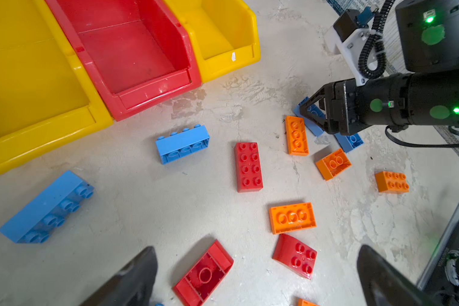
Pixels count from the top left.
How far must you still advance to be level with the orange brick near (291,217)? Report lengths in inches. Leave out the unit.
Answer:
5.6
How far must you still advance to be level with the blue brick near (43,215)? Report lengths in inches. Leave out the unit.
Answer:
2.9
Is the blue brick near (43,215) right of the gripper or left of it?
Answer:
left
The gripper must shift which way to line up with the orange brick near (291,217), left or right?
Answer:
right
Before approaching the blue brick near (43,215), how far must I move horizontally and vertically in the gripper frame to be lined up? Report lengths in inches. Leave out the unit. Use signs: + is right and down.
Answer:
[-7.8, 2.2]
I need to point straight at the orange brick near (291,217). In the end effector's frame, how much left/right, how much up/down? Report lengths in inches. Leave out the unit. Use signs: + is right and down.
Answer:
[1.8, 5.1]
